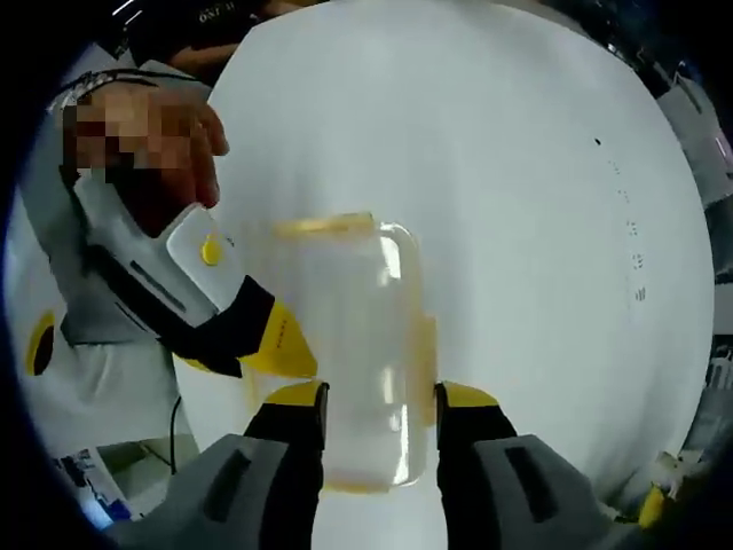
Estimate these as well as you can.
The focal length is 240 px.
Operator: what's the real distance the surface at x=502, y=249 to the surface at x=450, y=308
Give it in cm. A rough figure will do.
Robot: 7 cm.
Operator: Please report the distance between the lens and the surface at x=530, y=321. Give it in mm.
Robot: 182 mm.
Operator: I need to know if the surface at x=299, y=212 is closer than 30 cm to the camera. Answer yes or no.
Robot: Yes.
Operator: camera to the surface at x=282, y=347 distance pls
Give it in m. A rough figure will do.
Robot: 0.09 m.
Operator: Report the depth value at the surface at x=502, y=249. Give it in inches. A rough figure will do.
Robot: 7 in.
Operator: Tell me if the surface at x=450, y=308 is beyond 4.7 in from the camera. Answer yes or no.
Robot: Yes.
